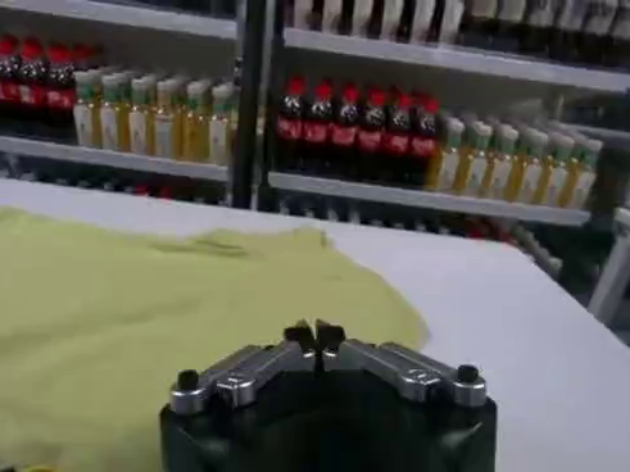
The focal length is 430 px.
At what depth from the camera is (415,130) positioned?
1.12 metres

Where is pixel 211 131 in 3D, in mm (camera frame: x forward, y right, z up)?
(1124, -276, 276)

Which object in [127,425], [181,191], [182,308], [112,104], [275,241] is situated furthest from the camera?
[181,191]

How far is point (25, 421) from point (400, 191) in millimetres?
1007

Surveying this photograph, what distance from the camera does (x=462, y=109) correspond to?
1399mm

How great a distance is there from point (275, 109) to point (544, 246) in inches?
36.05

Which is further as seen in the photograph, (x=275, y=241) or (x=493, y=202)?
(x=493, y=202)

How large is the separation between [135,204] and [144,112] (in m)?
0.61

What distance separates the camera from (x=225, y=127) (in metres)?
1.12

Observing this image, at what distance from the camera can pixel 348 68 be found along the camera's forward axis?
1331 millimetres

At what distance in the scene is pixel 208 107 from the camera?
1.13 meters

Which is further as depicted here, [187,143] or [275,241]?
[187,143]

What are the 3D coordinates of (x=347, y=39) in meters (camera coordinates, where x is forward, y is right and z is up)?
(1.043, 0.078, 0.479)

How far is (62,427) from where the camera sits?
0.817 feet

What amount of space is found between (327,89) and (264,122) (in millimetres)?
202

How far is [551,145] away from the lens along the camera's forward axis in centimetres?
112.4

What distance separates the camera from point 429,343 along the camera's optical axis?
39.7cm
